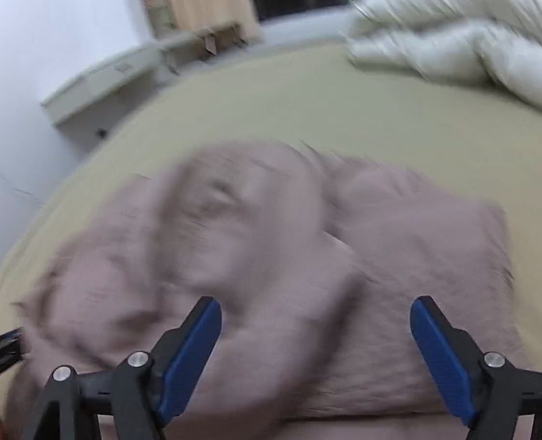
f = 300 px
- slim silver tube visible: N
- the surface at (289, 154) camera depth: 9.6 inches
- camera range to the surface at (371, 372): 5.1 inches
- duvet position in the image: (531, 53)
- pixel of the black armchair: not visible
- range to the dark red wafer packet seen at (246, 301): not in the image
